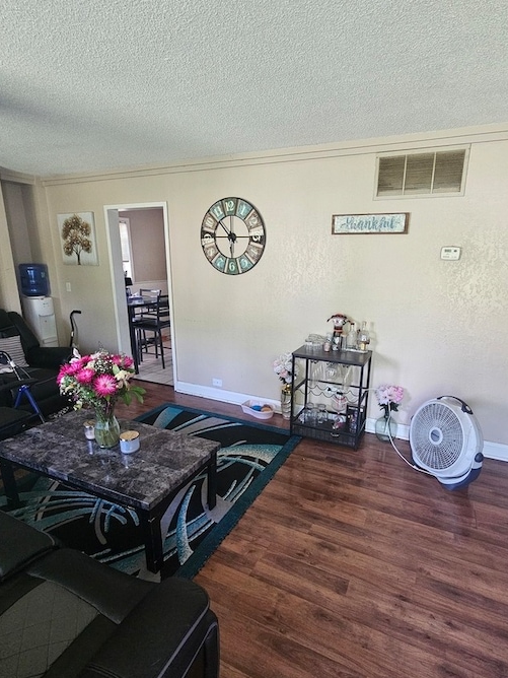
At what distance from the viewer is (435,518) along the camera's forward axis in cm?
219

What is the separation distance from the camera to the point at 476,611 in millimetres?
1590

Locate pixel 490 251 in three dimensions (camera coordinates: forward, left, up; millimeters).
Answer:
(2651, -1790, 659)

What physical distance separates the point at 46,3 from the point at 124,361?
62.4 inches

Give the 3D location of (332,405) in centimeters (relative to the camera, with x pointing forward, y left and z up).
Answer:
(340, -76, -64)

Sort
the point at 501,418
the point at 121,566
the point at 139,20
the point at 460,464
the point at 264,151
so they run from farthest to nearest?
the point at 264,151 > the point at 501,418 > the point at 460,464 > the point at 121,566 > the point at 139,20

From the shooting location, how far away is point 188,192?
3.84 m

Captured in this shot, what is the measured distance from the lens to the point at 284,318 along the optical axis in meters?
3.59

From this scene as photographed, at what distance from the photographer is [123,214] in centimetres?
719

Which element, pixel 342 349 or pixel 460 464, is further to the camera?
pixel 342 349

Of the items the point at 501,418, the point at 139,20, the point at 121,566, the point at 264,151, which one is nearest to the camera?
the point at 139,20

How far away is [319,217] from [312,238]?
0.18m

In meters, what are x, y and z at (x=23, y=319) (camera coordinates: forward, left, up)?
(4.46, 2.71, 0.23)

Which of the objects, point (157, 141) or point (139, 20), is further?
point (157, 141)

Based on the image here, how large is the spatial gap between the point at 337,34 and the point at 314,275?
6.47ft

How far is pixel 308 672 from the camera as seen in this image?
54.2 inches

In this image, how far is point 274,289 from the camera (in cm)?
359

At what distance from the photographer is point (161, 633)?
0.97 meters

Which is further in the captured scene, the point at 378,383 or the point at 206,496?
the point at 378,383

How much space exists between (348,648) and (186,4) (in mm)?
2599

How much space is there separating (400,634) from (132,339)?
4438 millimetres

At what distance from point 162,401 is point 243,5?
3.42 meters

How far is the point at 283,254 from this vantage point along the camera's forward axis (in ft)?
11.4
